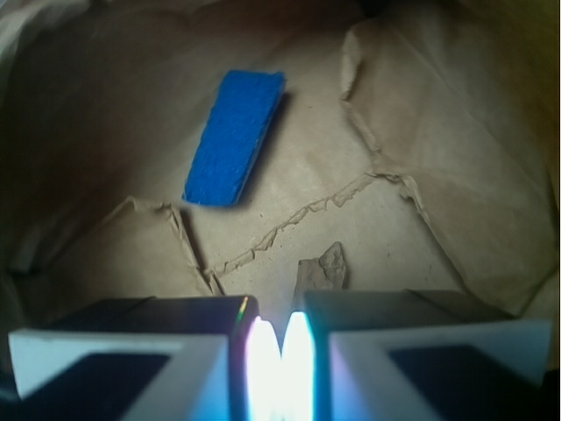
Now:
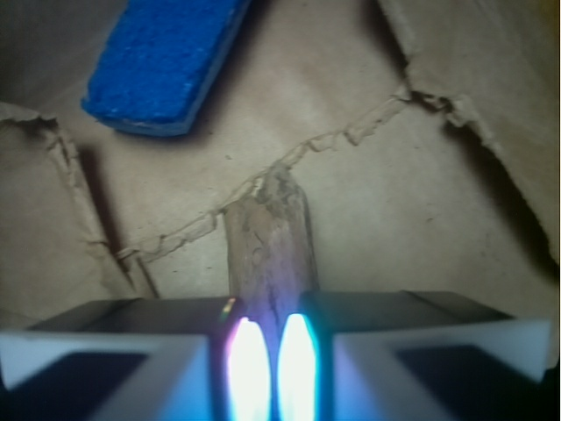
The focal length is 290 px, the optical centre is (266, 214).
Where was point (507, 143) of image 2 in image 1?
[444, 206]
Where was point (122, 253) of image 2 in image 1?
[205, 272]
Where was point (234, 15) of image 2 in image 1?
[259, 139]
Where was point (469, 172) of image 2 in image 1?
[420, 223]
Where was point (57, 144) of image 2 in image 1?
[171, 215]
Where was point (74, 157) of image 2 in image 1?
[180, 222]
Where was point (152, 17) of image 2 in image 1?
[214, 148]
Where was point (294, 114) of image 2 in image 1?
[301, 187]
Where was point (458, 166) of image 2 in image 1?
[411, 219]
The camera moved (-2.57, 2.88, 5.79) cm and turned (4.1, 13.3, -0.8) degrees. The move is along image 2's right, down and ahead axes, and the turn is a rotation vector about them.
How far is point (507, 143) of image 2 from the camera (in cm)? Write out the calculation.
Match in image 1: (444, 206)
Lens distortion: too large to triangulate
Estimated depth ≈ 8.3 cm
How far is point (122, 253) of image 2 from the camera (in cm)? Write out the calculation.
Match in image 1: (205, 272)
Lens distortion: small
With the camera's turn undone = (205, 272) rotated by (-4.1, -13.3, 0.8) degrees = (127, 298)
Shift in y = 298 − 253 = 45 px
Pixels from centre = 298 − 214 = 84 px
Depth = (focal length × move down − pixels from centre × move ahead) / shift = (290 × 2.88 − 84 × 5.79) / 45 = (835.2 − 486.36) / 45 = 348.84 / 45 = 7.8 cm
